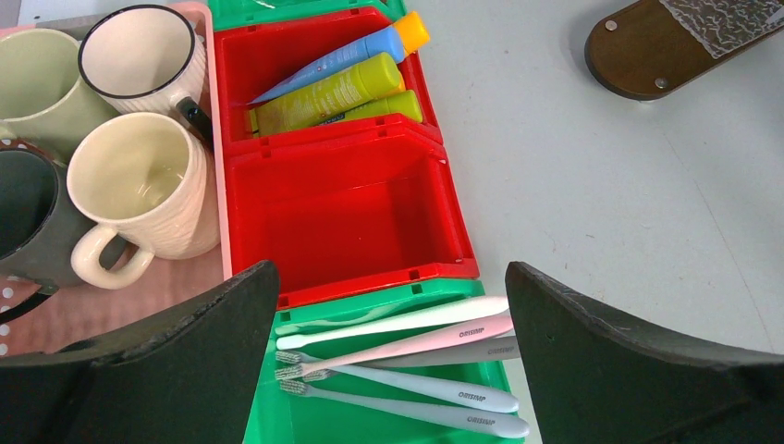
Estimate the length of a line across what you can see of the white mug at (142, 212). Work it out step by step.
Physical size ~ 12.4 cm
Endpoints: (137, 113), (146, 267)
Size in the image = sqrt((146 - 137)**2 + (267 - 113)**2) = 154 px
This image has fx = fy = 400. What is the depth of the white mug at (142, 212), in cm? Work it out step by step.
Distance from the camera = focal length * physical size / size in the image = 400 * 12.4 / 154 = 32.2 cm
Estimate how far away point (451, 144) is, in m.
0.387
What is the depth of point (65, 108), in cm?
30.0
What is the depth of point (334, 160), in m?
0.314
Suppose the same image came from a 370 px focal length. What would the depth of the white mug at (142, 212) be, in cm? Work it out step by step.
Distance from the camera = focal length * physical size / size in the image = 370 * 12.4 / 154 = 29.8 cm
